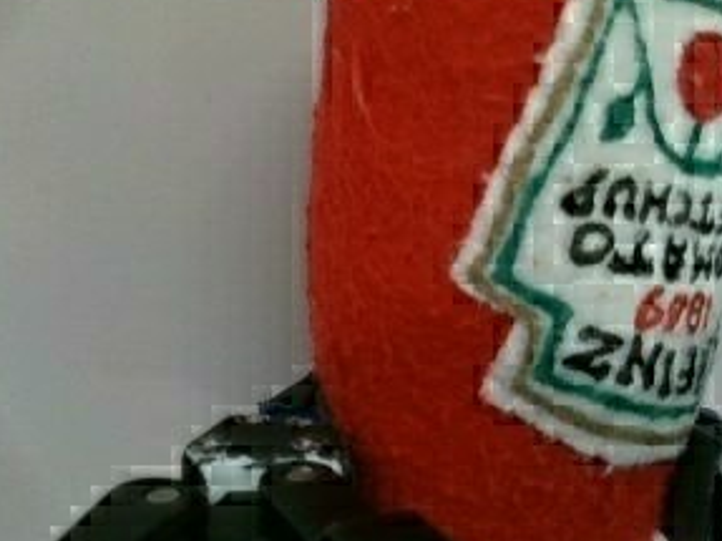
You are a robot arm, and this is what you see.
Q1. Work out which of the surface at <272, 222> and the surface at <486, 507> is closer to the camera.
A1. surface at <486, 507>

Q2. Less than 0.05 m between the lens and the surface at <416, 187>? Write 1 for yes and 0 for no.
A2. 0

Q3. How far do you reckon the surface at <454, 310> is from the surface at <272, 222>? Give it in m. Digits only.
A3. 0.086

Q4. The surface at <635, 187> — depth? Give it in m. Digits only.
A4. 0.103

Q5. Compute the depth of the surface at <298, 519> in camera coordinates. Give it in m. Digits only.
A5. 0.099

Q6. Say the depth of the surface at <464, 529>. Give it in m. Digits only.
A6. 0.119

